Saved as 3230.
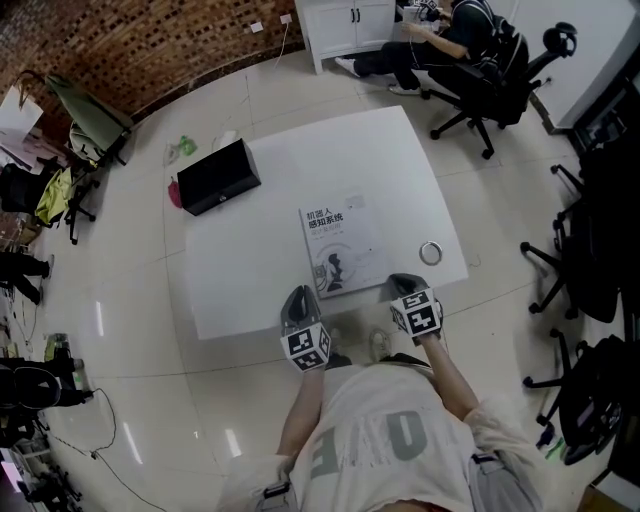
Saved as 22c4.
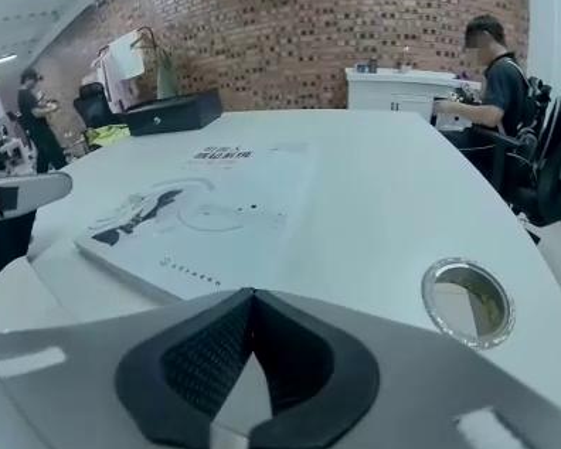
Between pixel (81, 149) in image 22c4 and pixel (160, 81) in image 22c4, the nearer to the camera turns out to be pixel (160, 81) in image 22c4.
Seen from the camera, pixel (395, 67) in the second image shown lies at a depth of 145 centimetres.
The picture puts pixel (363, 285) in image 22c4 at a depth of 14 centimetres.
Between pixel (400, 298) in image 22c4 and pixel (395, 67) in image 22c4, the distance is 213 centimetres.
